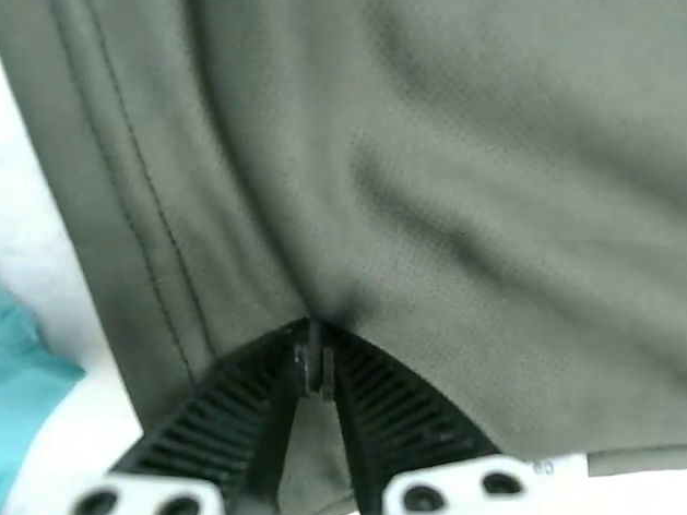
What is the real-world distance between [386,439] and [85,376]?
93 mm

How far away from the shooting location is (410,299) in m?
0.13

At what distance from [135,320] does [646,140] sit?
137 millimetres

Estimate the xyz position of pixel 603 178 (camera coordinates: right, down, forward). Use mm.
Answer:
(66, -20, 126)

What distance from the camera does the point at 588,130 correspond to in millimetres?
121

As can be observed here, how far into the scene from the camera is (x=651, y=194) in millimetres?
127

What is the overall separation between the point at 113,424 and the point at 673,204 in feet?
0.53

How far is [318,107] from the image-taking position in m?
0.12

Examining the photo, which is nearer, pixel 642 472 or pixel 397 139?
pixel 397 139

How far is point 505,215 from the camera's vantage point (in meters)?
0.12

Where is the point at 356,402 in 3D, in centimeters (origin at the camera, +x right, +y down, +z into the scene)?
(0.3, 2.8, 9.6)

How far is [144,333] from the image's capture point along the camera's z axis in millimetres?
131

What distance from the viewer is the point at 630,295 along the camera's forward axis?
0.432 ft

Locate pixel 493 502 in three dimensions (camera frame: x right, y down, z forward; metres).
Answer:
(0.021, 0.034, 0.069)

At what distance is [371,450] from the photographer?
8.4 cm

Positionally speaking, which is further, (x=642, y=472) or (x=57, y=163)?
(x=642, y=472)

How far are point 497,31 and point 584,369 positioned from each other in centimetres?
9.1

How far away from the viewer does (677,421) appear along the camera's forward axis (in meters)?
0.14

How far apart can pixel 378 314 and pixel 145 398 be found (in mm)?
68

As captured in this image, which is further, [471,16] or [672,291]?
[672,291]

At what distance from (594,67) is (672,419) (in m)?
0.10
